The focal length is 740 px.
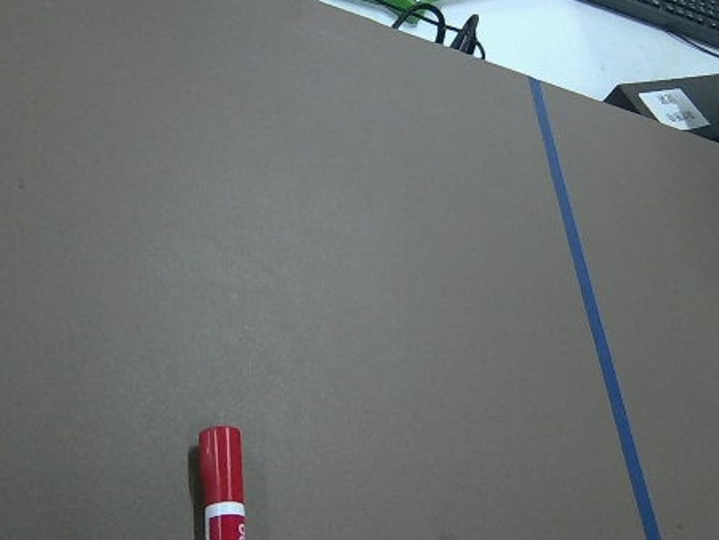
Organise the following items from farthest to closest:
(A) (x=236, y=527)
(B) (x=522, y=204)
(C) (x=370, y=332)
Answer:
(B) (x=522, y=204), (C) (x=370, y=332), (A) (x=236, y=527)

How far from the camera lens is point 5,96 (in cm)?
36.4

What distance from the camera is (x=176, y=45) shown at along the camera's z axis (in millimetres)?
434

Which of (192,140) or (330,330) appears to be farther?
(192,140)

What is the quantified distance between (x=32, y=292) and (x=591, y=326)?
311mm

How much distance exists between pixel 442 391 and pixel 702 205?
1.056 ft

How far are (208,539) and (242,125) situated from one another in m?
0.230

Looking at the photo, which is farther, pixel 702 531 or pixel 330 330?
pixel 702 531

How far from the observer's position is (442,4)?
78.3cm

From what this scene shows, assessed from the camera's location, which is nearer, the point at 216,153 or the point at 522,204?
the point at 216,153

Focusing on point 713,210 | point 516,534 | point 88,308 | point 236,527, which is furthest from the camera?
point 713,210

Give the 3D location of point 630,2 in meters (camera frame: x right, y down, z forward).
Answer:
(0.342, -0.338, 0.945)

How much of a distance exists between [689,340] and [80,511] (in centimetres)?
38.0

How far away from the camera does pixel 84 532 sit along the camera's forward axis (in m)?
0.272

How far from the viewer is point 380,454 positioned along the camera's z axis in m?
0.341

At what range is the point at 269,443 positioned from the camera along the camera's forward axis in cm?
32.2

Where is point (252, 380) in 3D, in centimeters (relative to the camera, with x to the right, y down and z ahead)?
(-4.9, 5.0, 33.5)

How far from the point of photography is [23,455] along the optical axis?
0.912 feet

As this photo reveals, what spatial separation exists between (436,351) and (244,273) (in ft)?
0.354

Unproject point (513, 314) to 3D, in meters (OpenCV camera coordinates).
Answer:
(0.088, 0.026, 0.427)

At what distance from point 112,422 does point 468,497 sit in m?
0.165

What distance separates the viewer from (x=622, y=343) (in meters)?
0.451

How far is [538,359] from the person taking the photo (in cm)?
41.6
